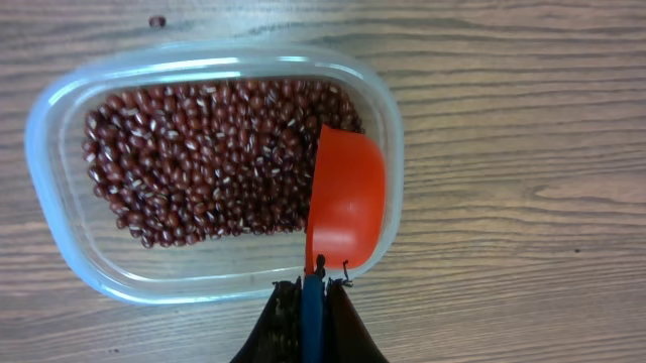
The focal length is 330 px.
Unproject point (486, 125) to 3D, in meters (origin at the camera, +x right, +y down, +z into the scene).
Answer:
(0.117, -0.039, 0.231)

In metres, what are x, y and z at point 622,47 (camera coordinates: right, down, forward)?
(0.209, -0.092, 0.226)

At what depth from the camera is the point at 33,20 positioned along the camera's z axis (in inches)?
6.98

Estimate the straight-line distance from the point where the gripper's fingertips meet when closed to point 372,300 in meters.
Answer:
0.190

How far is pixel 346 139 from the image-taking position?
132 mm

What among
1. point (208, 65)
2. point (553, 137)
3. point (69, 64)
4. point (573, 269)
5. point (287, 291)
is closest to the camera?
point (287, 291)

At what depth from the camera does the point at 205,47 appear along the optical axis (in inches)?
7.54

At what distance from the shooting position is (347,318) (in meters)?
0.070

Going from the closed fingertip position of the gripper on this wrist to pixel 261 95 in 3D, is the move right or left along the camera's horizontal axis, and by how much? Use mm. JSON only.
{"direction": "left", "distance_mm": 29}

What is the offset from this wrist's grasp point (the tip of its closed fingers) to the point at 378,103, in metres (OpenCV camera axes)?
(0.026, -0.069, 0.050)

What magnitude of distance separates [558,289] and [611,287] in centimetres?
5.4

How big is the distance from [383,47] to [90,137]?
0.549ft

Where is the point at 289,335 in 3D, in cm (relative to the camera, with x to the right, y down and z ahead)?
(-0.6, 3.0, 6.3)

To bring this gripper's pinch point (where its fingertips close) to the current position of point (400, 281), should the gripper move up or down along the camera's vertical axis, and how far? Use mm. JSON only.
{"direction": "down", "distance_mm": 48}

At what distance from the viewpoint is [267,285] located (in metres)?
0.249

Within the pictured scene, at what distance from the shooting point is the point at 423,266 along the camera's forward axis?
26.4 centimetres

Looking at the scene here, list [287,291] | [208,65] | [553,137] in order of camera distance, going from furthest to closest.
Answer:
1. [553,137]
2. [208,65]
3. [287,291]

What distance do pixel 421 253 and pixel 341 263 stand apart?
153mm

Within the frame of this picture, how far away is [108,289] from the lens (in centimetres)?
15.2

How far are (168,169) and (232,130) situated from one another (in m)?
0.038

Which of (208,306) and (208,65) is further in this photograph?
(208,306)

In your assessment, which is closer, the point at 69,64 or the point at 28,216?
the point at 69,64

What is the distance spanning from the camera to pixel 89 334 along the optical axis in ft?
0.801

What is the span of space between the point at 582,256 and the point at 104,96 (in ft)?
1.199

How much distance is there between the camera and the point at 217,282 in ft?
0.799

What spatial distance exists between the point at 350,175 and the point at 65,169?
0.404 feet

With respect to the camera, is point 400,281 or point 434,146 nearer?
point 434,146
